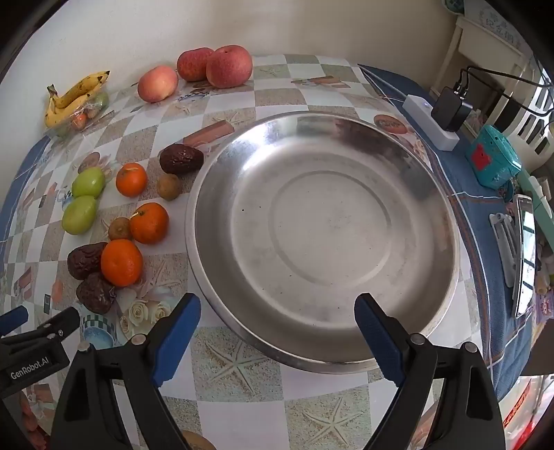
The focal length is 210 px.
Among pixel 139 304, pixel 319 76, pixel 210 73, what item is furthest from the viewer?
pixel 319 76

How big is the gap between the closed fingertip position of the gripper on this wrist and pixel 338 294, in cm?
5.1

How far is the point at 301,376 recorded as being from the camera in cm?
12.7

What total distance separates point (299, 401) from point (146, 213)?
183 mm

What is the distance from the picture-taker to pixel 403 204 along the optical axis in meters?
0.182

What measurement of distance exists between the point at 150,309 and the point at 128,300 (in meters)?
0.025

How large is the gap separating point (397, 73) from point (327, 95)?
33.2 cm

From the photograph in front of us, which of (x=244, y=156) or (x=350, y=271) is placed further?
(x=244, y=156)

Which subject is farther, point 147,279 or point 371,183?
point 371,183

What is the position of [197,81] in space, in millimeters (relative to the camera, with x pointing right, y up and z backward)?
(-142, 282, -288)

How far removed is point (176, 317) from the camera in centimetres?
8.3

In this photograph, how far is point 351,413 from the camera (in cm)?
11.2

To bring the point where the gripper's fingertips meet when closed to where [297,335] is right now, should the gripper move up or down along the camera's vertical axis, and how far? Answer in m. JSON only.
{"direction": "down", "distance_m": 0.027}

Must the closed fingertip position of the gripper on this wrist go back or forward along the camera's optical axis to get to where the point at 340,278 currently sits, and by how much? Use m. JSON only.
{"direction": "forward", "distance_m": 0.027}

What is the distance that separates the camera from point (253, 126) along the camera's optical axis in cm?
17.7

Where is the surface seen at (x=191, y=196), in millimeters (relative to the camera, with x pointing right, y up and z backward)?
(-62, 30, -146)

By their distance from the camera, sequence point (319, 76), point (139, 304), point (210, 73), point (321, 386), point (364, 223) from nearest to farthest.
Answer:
1. point (321, 386)
2. point (139, 304)
3. point (364, 223)
4. point (210, 73)
5. point (319, 76)

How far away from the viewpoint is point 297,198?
0.183m

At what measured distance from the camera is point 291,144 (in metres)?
0.197

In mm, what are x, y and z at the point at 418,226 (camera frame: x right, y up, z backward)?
(135, 11, -170)

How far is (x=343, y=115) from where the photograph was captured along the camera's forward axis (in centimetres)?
18.8

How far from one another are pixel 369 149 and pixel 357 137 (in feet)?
0.059

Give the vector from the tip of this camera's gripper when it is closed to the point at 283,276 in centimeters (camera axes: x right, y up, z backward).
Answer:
(0.5, 0.8, -2.7)

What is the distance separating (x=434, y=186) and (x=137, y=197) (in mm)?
298

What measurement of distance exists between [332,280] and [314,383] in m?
0.079

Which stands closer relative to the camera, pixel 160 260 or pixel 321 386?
pixel 321 386

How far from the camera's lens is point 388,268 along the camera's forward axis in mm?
159
